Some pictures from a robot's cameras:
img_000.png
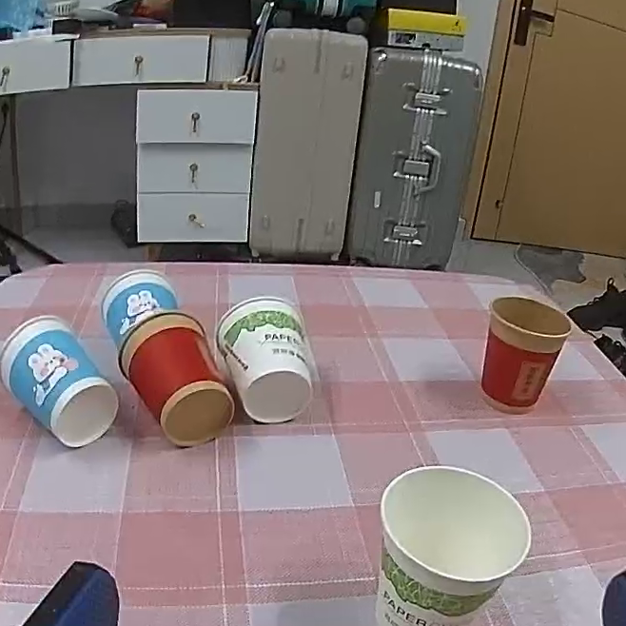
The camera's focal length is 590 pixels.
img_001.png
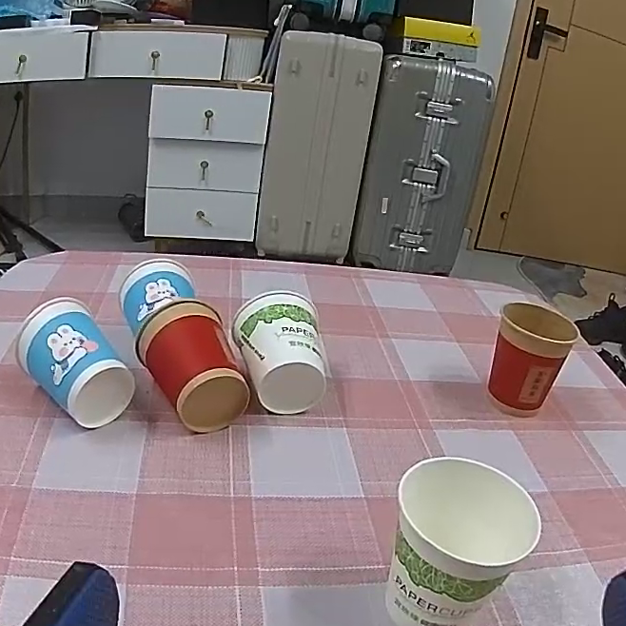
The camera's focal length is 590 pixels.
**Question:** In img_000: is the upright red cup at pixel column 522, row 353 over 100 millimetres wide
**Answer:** nope

